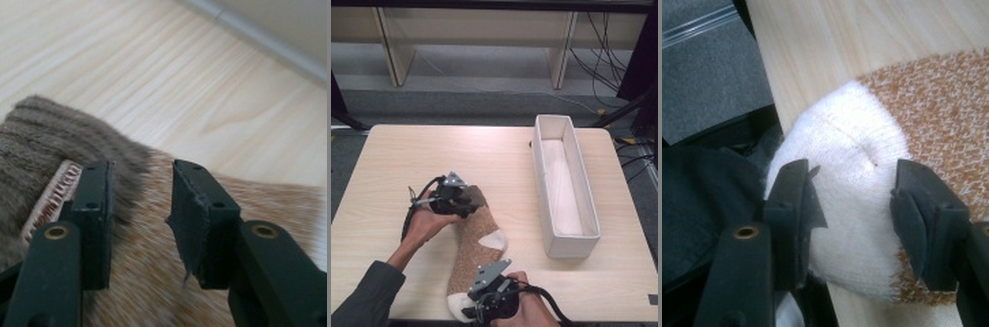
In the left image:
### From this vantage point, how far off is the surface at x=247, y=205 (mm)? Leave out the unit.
162

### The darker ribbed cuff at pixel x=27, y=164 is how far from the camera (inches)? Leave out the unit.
5.4

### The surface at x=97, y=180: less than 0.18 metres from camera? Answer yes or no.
Yes.

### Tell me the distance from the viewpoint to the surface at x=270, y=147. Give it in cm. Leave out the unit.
19.6

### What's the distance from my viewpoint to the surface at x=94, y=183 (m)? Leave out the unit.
0.086

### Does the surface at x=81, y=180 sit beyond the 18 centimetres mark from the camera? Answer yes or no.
No.

